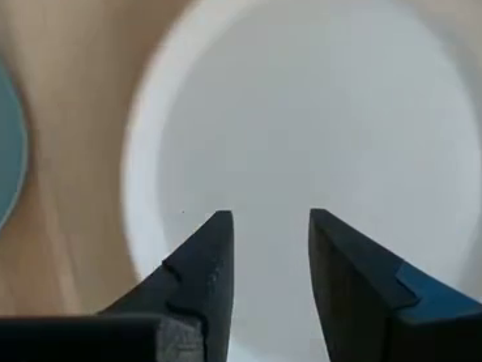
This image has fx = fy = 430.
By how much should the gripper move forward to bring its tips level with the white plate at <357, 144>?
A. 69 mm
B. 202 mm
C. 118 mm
A.
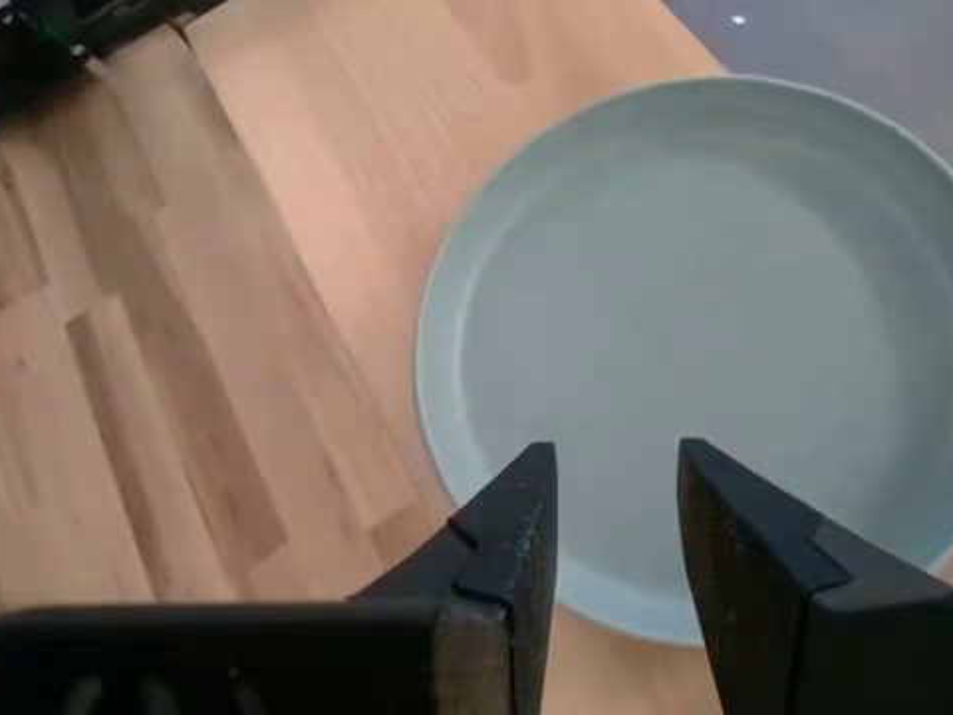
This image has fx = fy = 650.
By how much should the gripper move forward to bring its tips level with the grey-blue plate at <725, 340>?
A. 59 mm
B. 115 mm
B.
